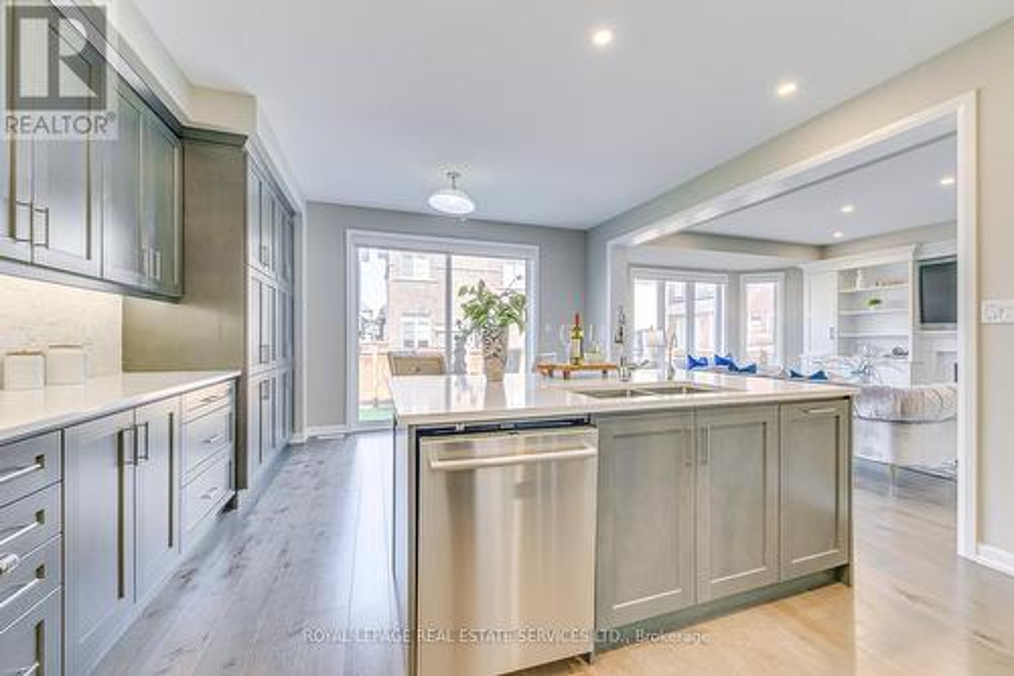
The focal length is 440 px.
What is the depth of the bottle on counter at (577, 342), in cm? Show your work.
Edges: (576, 312), (576, 365)
Physical size ≈ 31.9 cm
Size in the image = 365 - 312 = 53 px
Depth = focal length · physical size / size in the image = 440 · 31.9 / 53 = 264.8 cm
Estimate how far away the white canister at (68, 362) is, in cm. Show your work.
Edges: (45, 365), (86, 365)
Physical size ≈ 18.3 cm
Size in the image = 86 - 45 = 41 px
Depth = focal length · physical size / size in the image = 440 · 18.3 / 41 = 196.4 cm
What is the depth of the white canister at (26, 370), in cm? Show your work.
Edges: (2, 370), (46, 370)
Physical size ≈ 17.4 cm
Size in the image = 46 - 2 = 44 px
Depth = focal length · physical size / size in the image = 440 · 17.4 / 44 = 174.0 cm
